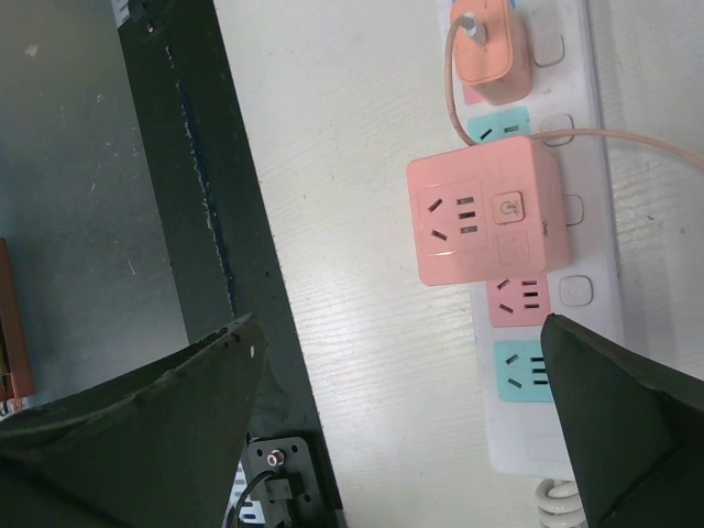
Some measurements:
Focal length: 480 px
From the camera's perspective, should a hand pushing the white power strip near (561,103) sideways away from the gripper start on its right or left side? left
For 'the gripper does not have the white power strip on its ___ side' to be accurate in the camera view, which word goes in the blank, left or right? left
